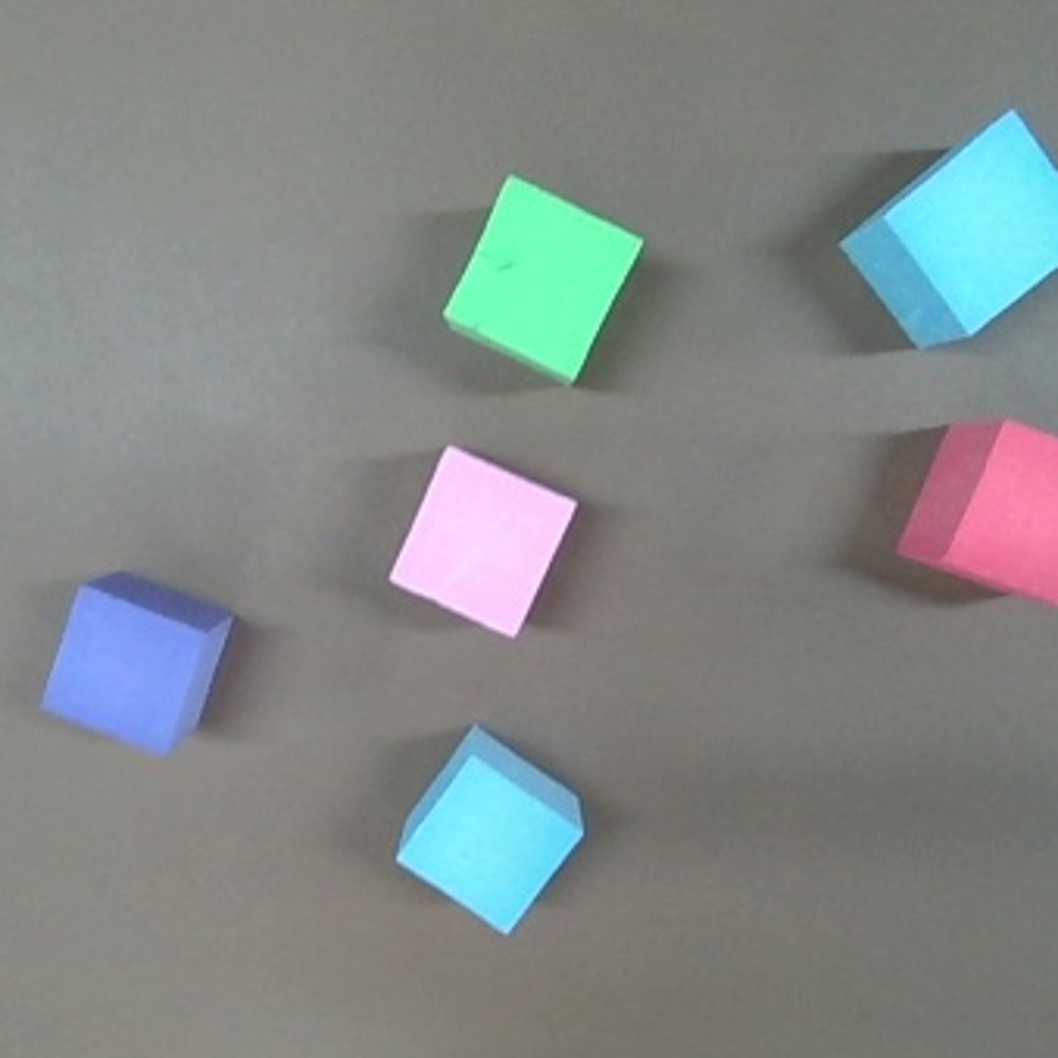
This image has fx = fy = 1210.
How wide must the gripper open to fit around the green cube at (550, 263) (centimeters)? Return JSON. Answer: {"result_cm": 5.9}
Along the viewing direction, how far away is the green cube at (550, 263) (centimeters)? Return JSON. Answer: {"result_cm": 48.2}
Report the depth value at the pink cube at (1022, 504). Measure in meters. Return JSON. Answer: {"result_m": 0.488}
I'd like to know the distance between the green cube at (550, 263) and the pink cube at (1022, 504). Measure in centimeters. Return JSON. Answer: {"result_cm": 21.4}
